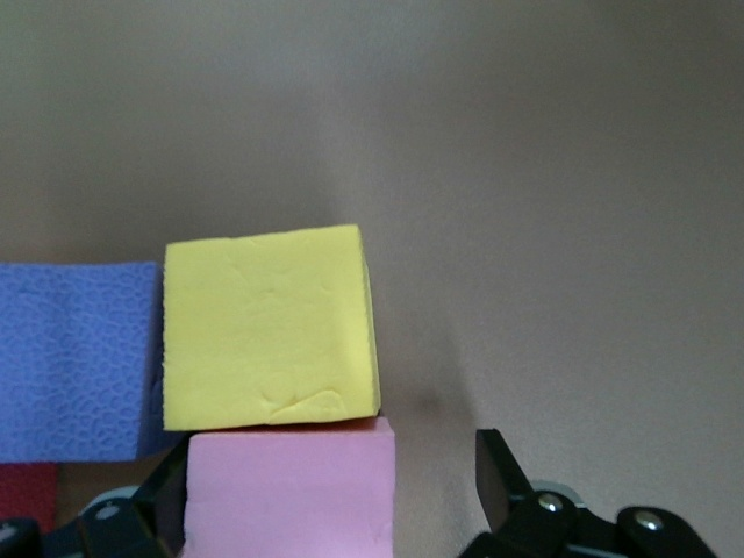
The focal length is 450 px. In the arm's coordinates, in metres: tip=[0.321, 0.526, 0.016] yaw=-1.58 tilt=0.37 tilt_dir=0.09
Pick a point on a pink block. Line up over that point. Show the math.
Pink block: at (290, 488)
Spot straight below the gripper: (344, 444)
Offset right in the image: about -0.012 m
Offset up in the image: about -0.008 m
Image right, in the arm's axes = (cos(yaw), sin(yaw)) = (cos(-1.58), sin(-1.58)) = (-0.009, -1.000)
Image up, in the arm's axes = (-sin(yaw), cos(yaw)) = (1.000, -0.009)
Move = offset right * image right + offset up * image up = -0.012 * (-0.009, -1.000) + (-0.008) * (1.000, -0.009) = (-0.008, 0.012) m
Target = tip + move = (0.321, 0.526) + (-0.008, 0.012) = (0.313, 0.538) m
Distance to move = sqrt((-0.008)^2 + 0.012^2) = 0.014 m
Already lined up (within 0.02 m)? 0.014 < 0.02, so yes
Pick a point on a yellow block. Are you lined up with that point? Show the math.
Yellow block: at (269, 324)
Spot straight below the gripper: (344, 444)
Offset right in the image: about -0.019 m
Offset up in the image: about 0.039 m
Image right, in the arm's axes = (cos(yaw), sin(yaw)) = (cos(-1.58), sin(-1.58)) = (-0.009, -1.000)
Image up, in the arm's axes = (-sin(yaw), cos(yaw)) = (1.000, -0.009)
Move = offset right * image right + offset up * image up = -0.019 * (-0.009, -1.000) + 0.039 * (1.000, -0.009) = (0.039, 0.019) m
Target = tip + move = (0.321, 0.526) + (0.039, 0.019) = (0.360, 0.545) m
Distance to move = sqrt(0.039^2 + 0.019^2) = 0.043 m
Lined up (within 0.02 m)? 0.043 >= 0.02, so no
